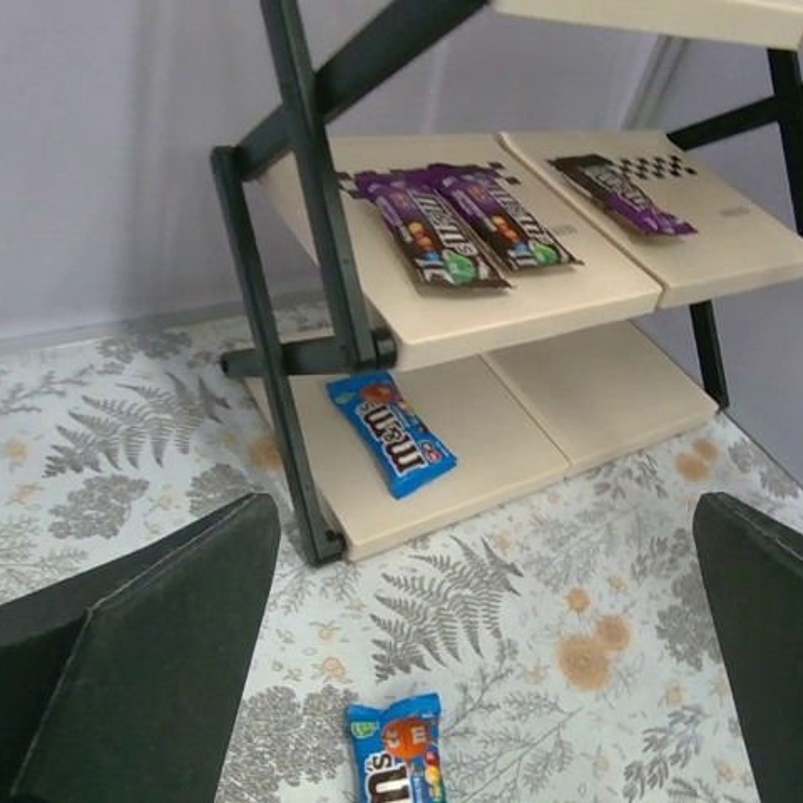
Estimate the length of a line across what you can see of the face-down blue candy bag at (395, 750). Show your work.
Real size ≈ 5.2 cm
Opposite edges: (355, 753), (437, 748)
Size in pixels = √((437 − 355)² + (753 − 748)²) = 82 px
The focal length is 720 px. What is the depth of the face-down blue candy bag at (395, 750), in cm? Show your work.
Distance from the camera = focal length × real size / size in pixels = 720 × 5.2 / 82 = 45.7 cm
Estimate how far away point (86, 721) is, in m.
0.079
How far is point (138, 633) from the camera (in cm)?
9.0
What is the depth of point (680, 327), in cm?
90.4
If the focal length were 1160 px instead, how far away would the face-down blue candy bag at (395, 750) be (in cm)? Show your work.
Distance from the camera = focal length × real size / size in pixels = 1160 × 5.2 / 82 = 73.6 cm
